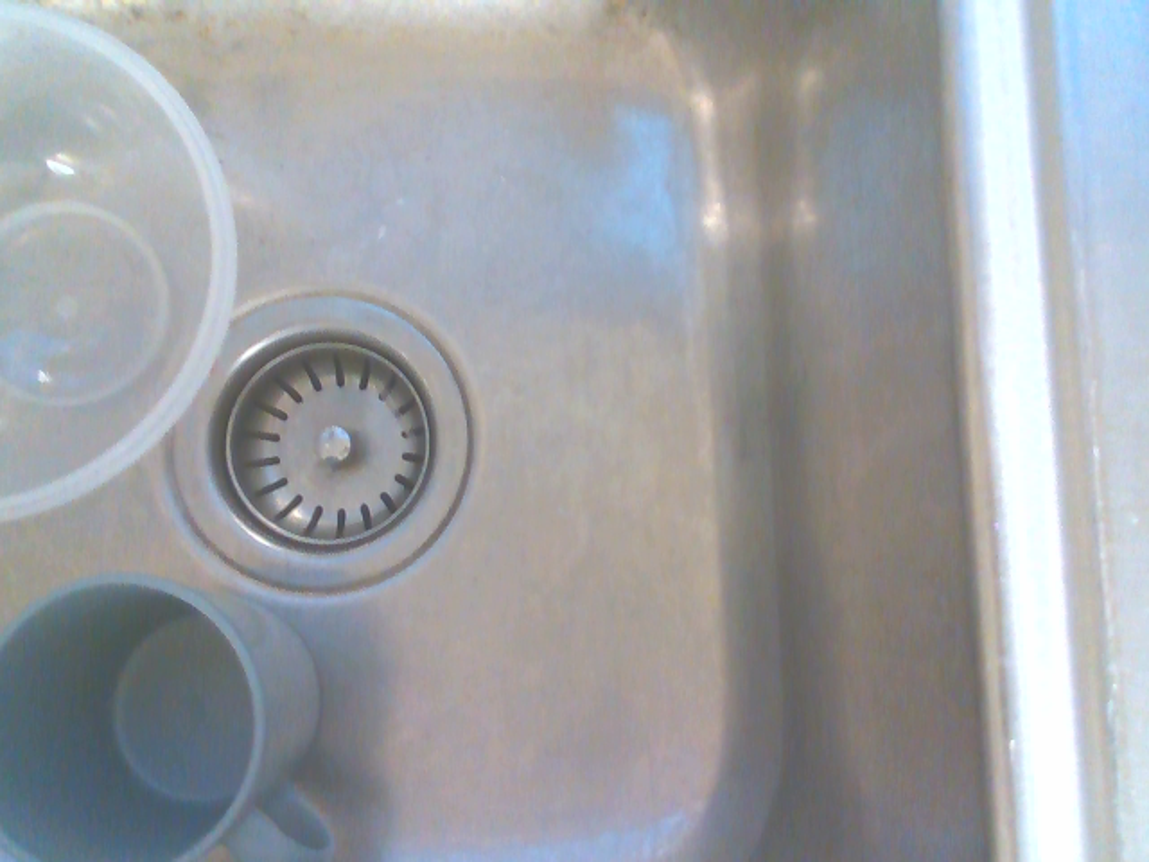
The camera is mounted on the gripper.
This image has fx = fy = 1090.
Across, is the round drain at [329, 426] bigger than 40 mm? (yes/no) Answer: Yes.
